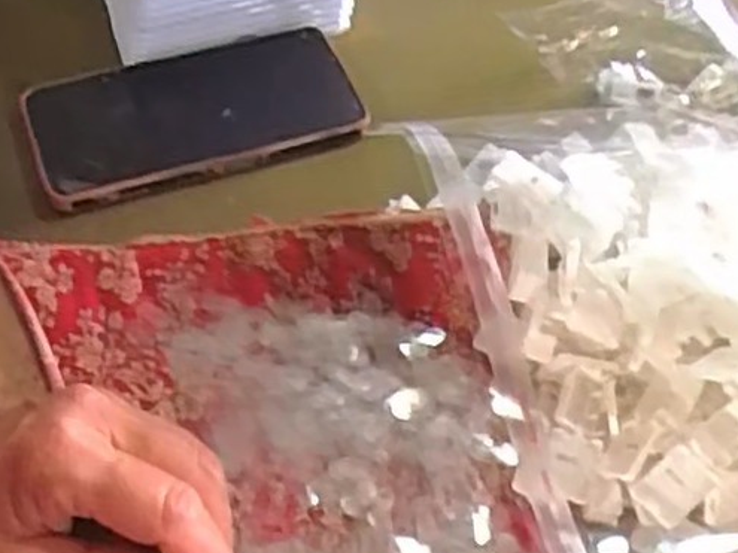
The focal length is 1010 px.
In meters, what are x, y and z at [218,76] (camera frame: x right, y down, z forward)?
(-0.077, -0.102, 0.512)

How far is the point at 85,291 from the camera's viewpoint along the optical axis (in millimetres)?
436

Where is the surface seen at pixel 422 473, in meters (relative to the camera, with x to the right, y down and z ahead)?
(0.021, 0.078, 0.413)

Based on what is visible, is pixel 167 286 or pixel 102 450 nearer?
pixel 102 450

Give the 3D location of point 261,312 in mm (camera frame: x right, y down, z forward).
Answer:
(-47, 16, 442)

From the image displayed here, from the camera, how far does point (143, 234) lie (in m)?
0.457

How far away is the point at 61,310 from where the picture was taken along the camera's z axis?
429 mm

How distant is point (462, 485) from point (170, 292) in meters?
0.148

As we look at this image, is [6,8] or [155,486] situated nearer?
[155,486]

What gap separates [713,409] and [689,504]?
0.040 m

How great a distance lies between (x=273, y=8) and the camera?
1.738ft

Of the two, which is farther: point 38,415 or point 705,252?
point 705,252

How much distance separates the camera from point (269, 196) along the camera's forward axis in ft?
1.659

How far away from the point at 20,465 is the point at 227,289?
0.466 feet

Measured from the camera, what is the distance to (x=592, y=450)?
41.4 cm

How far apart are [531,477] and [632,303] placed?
3.17 inches

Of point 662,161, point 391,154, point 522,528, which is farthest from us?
point 391,154

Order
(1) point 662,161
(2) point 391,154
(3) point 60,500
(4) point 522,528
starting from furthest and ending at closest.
(2) point 391,154 → (1) point 662,161 → (4) point 522,528 → (3) point 60,500

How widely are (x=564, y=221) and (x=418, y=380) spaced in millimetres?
89

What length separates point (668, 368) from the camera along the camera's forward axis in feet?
1.380

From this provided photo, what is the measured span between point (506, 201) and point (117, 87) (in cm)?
20.7

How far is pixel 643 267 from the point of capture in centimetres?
42.5

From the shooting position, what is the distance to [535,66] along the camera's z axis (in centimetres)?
54.9
